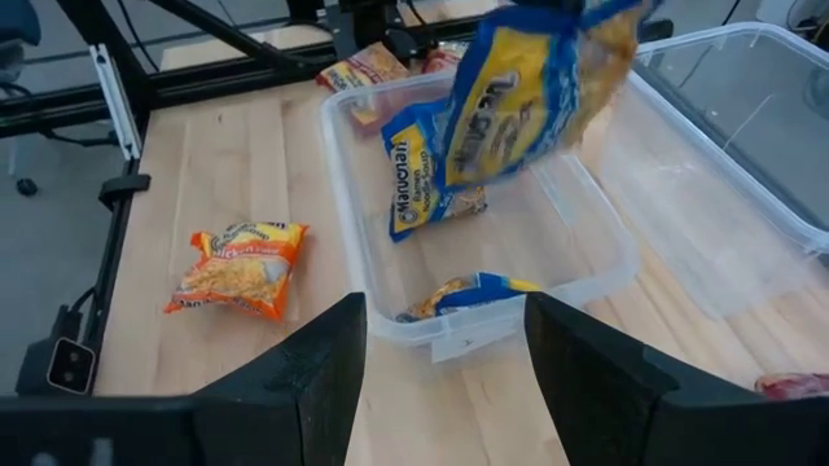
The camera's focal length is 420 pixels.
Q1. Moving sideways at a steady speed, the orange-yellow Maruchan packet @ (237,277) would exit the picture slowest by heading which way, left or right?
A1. Right.

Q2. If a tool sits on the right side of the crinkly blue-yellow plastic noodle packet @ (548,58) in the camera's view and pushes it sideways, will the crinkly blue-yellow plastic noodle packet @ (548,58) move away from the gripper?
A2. No.

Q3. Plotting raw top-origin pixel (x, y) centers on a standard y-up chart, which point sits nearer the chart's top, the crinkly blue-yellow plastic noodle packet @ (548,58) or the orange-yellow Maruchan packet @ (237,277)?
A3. The orange-yellow Maruchan packet.

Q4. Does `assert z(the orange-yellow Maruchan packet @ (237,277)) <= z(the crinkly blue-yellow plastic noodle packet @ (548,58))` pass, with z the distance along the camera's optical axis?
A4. No.

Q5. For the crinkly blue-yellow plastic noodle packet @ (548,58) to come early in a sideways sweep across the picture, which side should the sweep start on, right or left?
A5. Right.

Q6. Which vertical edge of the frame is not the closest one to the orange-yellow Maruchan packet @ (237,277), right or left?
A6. Right.

